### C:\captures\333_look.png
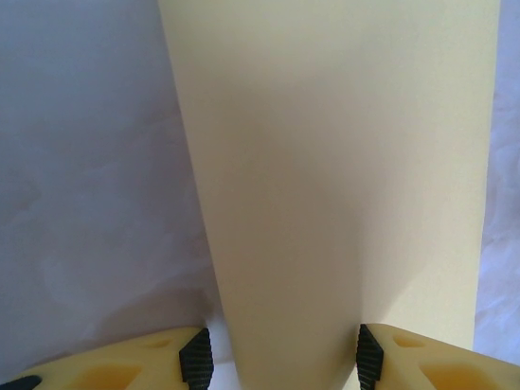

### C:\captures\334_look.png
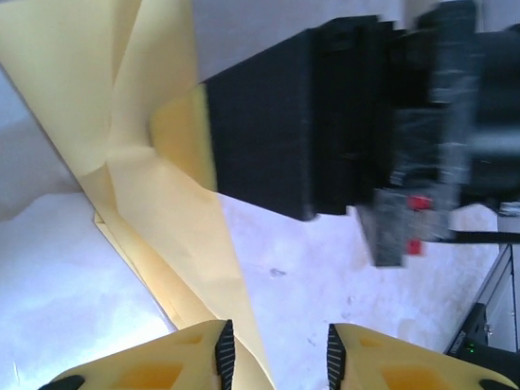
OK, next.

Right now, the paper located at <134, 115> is 10 cm from the gripper tips.
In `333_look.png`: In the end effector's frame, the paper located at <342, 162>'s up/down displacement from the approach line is 4 cm up.
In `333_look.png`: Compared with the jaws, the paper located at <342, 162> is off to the right.
